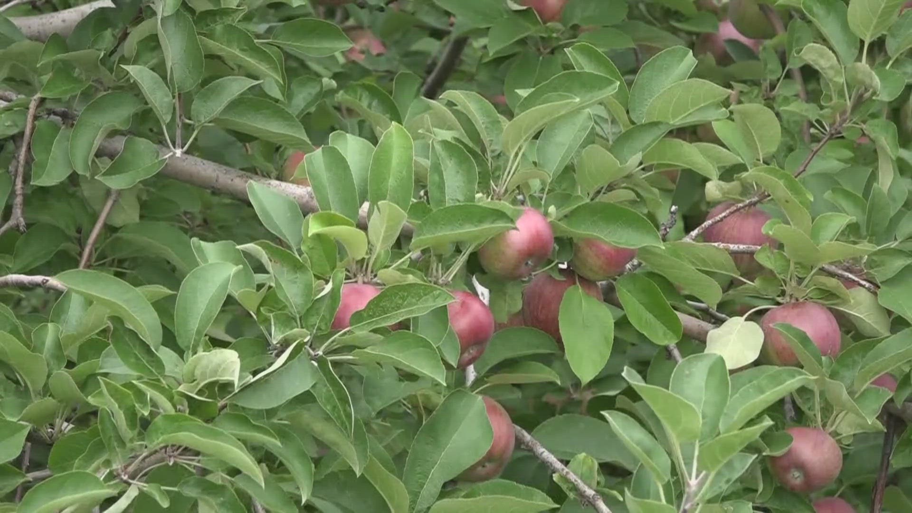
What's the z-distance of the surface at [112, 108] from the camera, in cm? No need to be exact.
179 centimeters
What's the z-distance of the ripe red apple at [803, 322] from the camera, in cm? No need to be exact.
169 centimeters
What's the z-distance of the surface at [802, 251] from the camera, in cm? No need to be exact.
165 centimeters
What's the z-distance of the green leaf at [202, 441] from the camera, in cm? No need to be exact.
134 centimeters
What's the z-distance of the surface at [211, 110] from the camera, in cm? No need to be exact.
176 centimeters
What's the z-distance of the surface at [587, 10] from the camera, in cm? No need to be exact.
210 centimeters
